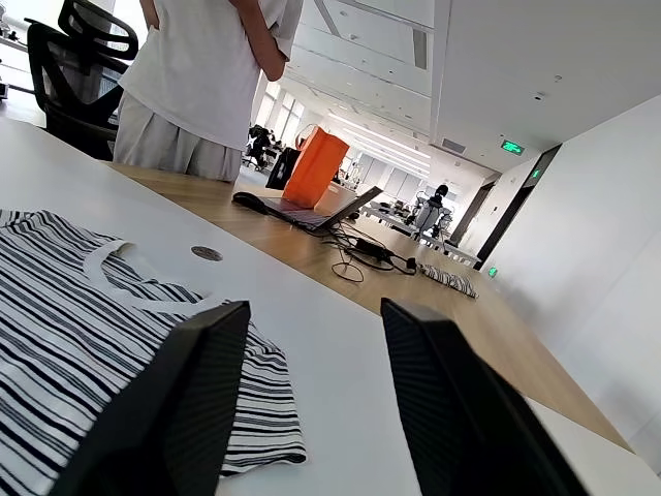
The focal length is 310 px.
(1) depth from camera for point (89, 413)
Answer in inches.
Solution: 7.0 in
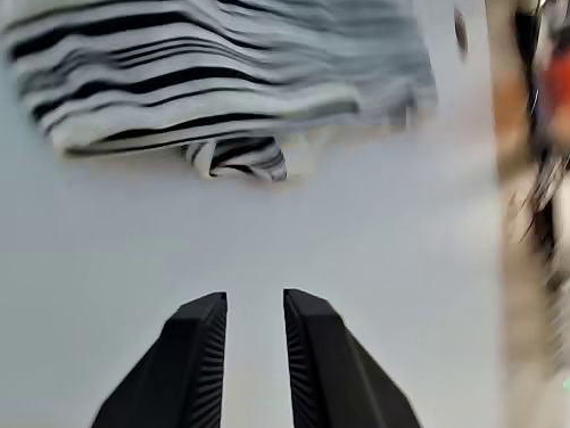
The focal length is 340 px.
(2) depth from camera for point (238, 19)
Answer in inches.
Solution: 7.0 in
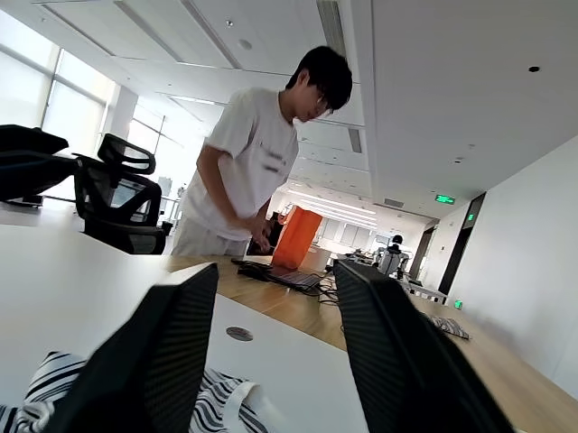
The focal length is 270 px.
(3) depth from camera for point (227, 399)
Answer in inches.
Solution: 10.4 in
